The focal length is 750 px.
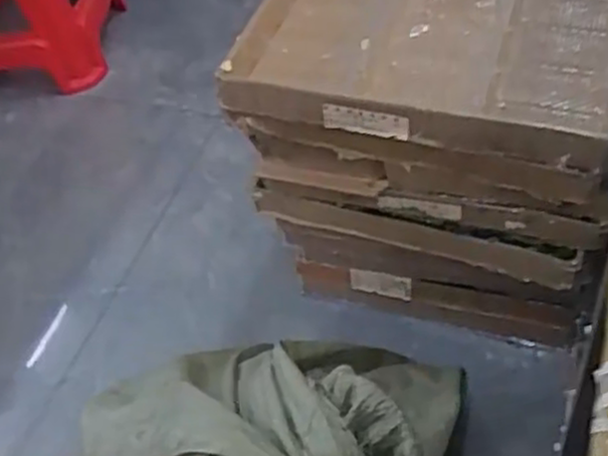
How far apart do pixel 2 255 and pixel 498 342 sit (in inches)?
35.24

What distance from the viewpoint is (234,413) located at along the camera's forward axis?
2.633 feet

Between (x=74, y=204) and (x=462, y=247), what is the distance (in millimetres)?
843

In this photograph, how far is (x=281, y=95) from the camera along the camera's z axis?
87.9 cm

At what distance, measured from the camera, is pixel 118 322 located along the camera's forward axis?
1.347m

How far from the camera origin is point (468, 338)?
46.19 inches

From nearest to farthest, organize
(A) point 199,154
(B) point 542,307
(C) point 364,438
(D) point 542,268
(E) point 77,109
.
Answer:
(C) point 364,438, (D) point 542,268, (B) point 542,307, (A) point 199,154, (E) point 77,109

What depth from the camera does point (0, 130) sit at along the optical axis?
1.638m

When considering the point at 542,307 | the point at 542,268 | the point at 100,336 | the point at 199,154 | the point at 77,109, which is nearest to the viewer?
the point at 542,268

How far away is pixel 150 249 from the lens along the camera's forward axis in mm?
1425

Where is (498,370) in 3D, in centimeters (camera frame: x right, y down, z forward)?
(31.8, 23.5, 119.7)

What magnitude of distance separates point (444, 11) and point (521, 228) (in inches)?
11.91

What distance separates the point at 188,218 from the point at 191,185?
74 millimetres

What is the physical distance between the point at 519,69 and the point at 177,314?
0.744m

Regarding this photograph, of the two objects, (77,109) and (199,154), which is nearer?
(199,154)

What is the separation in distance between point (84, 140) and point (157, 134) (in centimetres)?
15.5

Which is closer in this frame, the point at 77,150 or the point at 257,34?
the point at 257,34

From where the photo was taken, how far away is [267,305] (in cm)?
130.6

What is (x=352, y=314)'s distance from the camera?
1249 mm

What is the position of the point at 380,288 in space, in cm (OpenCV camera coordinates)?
(12.2, 9.6, 118.6)

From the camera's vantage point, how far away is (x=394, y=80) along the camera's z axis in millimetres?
890

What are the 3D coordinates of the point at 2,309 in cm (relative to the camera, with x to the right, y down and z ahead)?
(-51.4, 14.2, 139.8)

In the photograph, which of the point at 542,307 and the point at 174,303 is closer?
the point at 542,307
